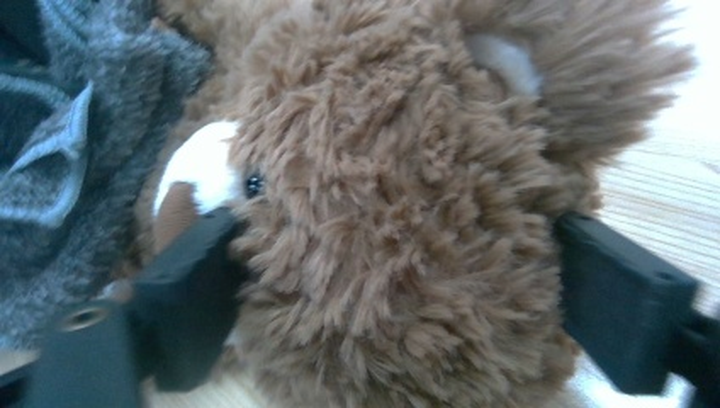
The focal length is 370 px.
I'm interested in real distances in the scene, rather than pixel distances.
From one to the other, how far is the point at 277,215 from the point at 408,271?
31 millimetres

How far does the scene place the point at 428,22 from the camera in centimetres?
8.0

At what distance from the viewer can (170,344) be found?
65 mm

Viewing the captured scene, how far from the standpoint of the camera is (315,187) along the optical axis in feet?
0.256

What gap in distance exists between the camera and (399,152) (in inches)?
3.04

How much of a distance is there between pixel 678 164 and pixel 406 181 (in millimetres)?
144

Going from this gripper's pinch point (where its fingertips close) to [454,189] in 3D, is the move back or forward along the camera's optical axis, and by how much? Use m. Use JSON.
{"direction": "back", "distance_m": 0.034}

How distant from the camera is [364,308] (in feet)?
0.255

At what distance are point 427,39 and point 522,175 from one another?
36mm

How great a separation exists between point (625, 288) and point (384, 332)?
1.80 inches

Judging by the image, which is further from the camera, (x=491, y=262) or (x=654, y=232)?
(x=654, y=232)

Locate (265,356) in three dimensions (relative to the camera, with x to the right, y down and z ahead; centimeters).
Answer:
(-2.1, 3.5, 8.4)

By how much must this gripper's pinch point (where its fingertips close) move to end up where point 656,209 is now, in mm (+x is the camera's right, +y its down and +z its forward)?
(108, -4, 32)

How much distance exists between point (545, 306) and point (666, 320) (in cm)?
2.1

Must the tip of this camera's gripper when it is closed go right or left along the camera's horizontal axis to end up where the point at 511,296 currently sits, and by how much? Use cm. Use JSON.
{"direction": "right", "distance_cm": 2.4}

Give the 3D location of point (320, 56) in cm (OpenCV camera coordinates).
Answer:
(-0.9, -3.3, 8.4)

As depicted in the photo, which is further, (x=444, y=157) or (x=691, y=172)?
(x=691, y=172)

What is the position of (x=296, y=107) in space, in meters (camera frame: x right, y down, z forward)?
(-0.014, -0.021, 0.082)

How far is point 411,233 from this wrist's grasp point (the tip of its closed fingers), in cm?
3.4

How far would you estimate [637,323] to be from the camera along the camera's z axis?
63 millimetres

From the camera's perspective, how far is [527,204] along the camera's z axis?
8.3cm

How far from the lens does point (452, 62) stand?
80 millimetres

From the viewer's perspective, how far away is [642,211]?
14.5 centimetres

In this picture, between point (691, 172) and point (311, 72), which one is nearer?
point (311, 72)
